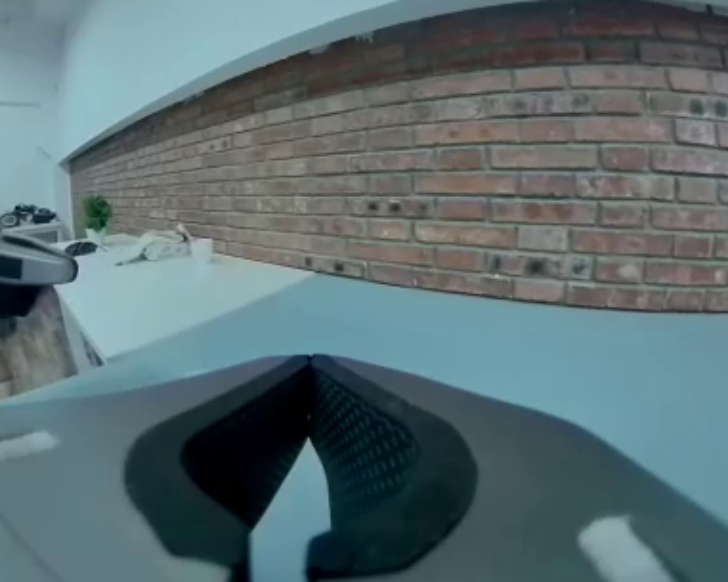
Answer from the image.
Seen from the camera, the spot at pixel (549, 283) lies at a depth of 59.8 centimetres.
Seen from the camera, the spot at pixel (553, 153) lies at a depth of 50.8 centimetres.
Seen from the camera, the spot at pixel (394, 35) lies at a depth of 53.0 centimetres.
